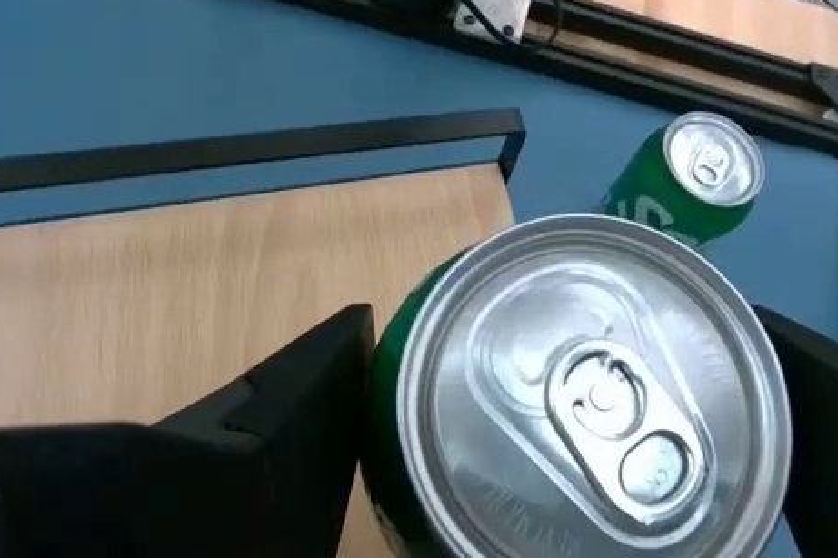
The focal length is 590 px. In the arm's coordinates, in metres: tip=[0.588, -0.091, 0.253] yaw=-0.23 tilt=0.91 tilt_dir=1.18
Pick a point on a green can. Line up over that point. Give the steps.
Green can: at (580, 395)
Where the gripper would land: (560, 332)
Error right in the image: about -0.003 m
Error up in the image: about -0.016 m
Image right, in the arm's axes = (cos(yaw), sin(yaw)) = (cos(-0.23), sin(-0.23)) = (0.974, -0.228)
Image up, in the arm's axes = (-sin(yaw), cos(yaw)) = (0.228, 0.974)
Move = error right * image right + error up * image up = -0.003 * (0.974, -0.228) + (-0.016) * (0.228, 0.974) = (-0.007, -0.015) m
Target = tip + move = (0.588, -0.091) + (-0.007, -0.015) = (0.581, -0.106) m
Length of the move = sqrt((-0.007)^2 + (-0.015)^2) = 0.017 m
Lined up already (within 0.02 m)? 0.017 < 0.02, so yes
